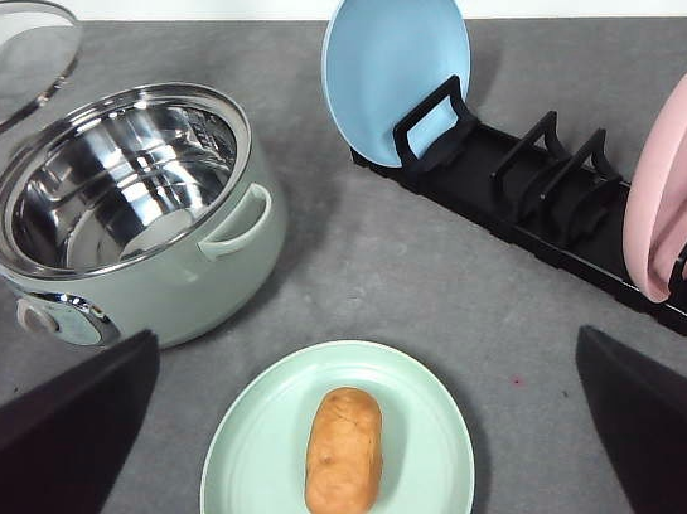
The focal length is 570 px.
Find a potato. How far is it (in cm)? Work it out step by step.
Location: (343, 450)
Opposite edges: (308, 450), (381, 450)
Apparent span = 381 - 308 = 73 px
Actual span ~ 5.1 cm
Distance = focal length * actual span / apparent span = 570 * 5.1 / 73 = 39.8 cm
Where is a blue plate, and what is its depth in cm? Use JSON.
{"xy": [395, 48], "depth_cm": 60.2}
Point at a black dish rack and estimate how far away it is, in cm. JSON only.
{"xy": [546, 193], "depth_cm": 48.5}
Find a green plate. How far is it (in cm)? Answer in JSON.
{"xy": [250, 445], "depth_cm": 44.8}
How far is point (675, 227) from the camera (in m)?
0.492
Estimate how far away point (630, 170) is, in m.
0.584
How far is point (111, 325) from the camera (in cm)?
45.9
